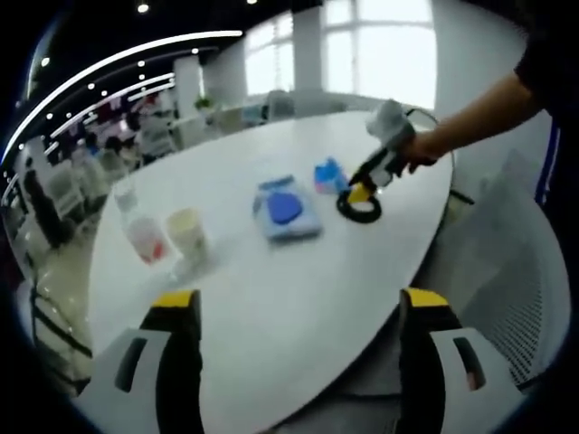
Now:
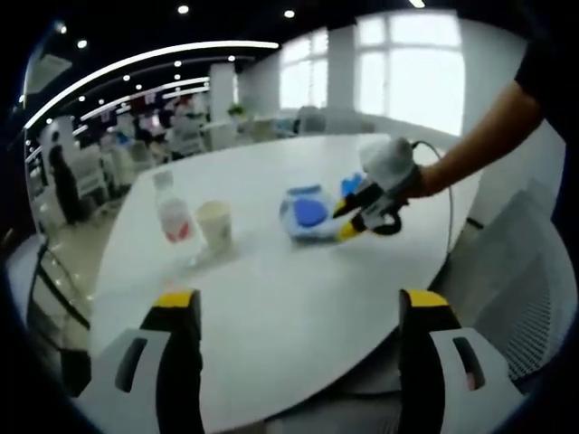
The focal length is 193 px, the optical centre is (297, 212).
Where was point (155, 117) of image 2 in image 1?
[122, 121]
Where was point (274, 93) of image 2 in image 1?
[240, 81]
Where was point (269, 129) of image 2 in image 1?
[237, 119]
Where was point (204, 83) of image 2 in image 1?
[170, 79]
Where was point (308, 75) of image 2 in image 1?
[274, 59]
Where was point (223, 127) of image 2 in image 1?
[191, 121]
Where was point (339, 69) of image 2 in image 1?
[306, 50]
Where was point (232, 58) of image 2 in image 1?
[195, 50]
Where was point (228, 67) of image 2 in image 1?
[192, 60]
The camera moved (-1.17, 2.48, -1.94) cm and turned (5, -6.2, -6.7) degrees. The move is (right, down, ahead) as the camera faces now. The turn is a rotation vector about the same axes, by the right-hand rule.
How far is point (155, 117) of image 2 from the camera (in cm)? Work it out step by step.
In image 1: (122, 121)
Lens distortion: too large to triangulate
Depth ~ 218.7 cm
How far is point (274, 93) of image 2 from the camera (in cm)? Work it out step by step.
In image 1: (240, 81)
Lens distortion: too large to triangulate
Depth ~ 418.7 cm
